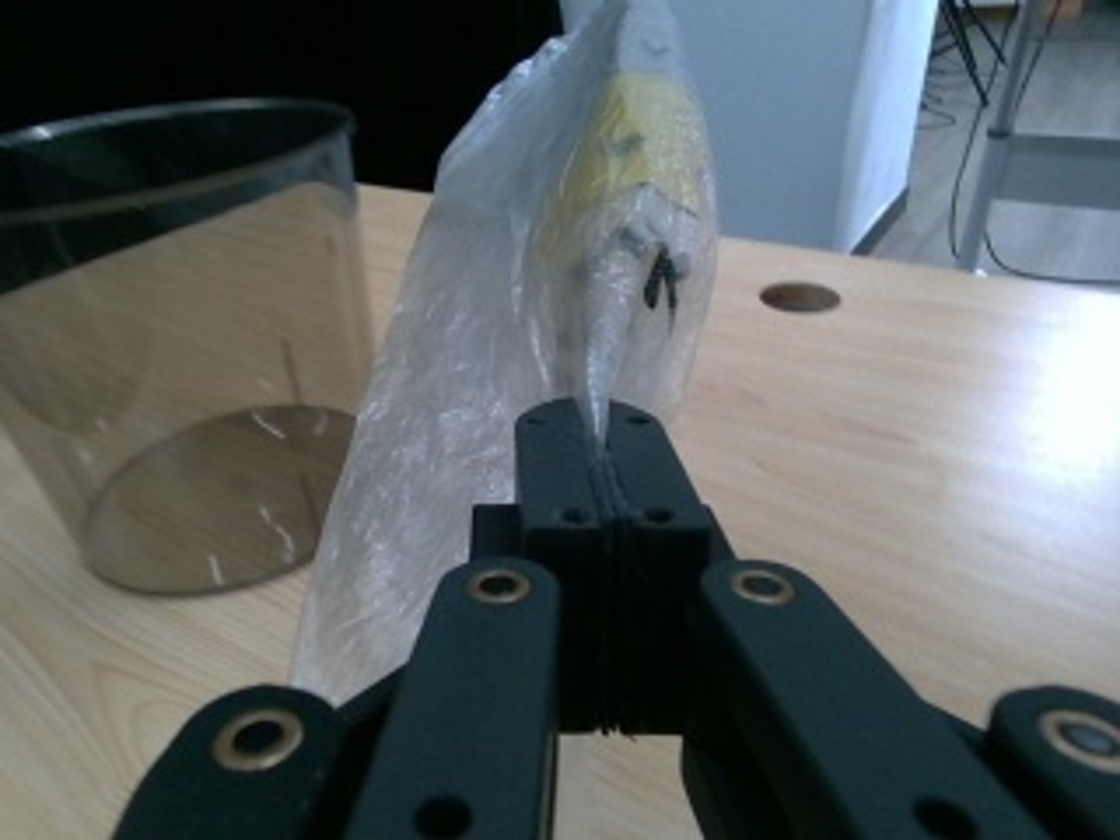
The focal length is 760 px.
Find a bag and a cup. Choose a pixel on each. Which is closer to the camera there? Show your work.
Bag: pixel (565, 316), depth ≈ 13.7 cm
Cup: pixel (152, 330), depth ≈ 23.8 cm
Compare the depths: 13.7 < 23.8
Closer to the camera: bag
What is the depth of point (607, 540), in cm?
8.1
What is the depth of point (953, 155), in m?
2.742
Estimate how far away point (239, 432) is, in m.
0.274
